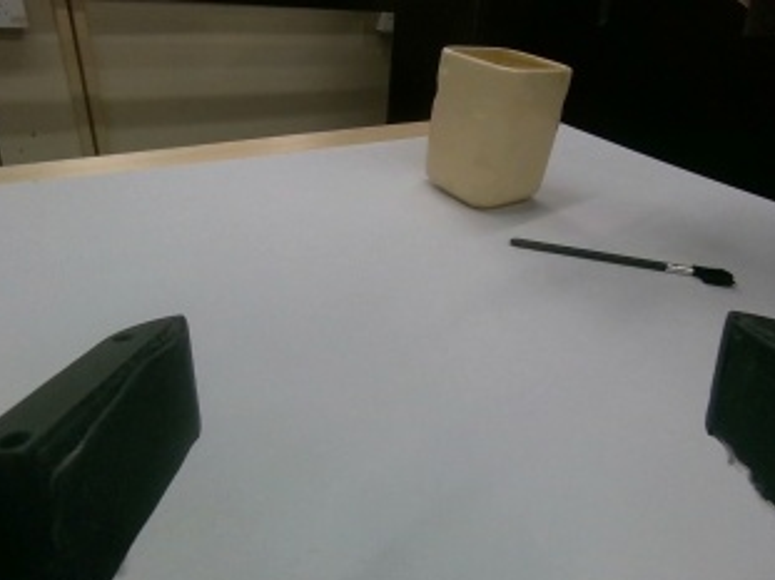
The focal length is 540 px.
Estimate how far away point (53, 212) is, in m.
0.35
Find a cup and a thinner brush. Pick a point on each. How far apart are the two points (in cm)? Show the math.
Cup: at (502, 85), depth: about 38.0 cm
Thinner brush: at (711, 277), depth: about 38.3 cm
Offset in the image plane: about 20.2 cm
Depth offset = 38.3 - 38.0 = 0.3 cm
Distance = sqrt(offset in the image plane^2 + depth offset^2) = sqrt(20.2^2 + 0.3^2) = 20.2 cm
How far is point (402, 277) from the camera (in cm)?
33.5
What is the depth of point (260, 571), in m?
0.17
